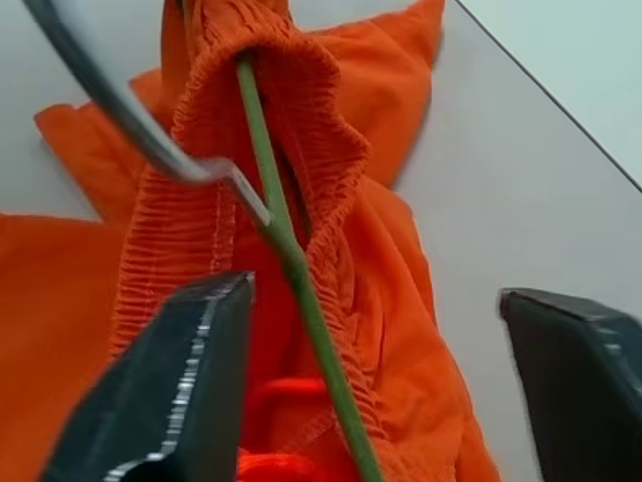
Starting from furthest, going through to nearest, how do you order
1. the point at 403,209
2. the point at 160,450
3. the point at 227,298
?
1. the point at 403,209
2. the point at 227,298
3. the point at 160,450

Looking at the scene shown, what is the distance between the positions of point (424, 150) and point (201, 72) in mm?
194

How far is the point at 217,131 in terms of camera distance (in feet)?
0.508

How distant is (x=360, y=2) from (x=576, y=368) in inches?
13.38

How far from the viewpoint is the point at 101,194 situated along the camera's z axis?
28.4 centimetres

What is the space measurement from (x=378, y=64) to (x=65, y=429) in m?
0.293

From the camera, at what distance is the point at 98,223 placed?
10.83 inches

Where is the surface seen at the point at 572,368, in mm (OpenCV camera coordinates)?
(31, 16, 77)

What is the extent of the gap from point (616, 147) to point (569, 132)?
25 millimetres

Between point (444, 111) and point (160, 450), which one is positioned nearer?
point (160, 450)

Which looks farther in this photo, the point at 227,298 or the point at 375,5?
the point at 375,5

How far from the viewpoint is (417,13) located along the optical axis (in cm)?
36.1

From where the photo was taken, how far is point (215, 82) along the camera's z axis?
0.149m

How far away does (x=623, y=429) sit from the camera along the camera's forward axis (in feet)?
0.217

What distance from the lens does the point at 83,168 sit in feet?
0.951

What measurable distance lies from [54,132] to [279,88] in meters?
0.179

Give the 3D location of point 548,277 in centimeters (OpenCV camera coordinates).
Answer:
(10.3, 1.7, 28.8)

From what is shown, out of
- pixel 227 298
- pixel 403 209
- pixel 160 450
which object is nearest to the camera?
pixel 160 450

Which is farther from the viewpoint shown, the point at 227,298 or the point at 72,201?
the point at 72,201

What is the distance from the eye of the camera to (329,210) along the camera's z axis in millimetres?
163

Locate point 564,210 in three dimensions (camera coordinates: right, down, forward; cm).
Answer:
(11.9, -1.5, 31.1)

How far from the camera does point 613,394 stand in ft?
0.222

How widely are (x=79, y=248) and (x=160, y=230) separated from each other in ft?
0.411
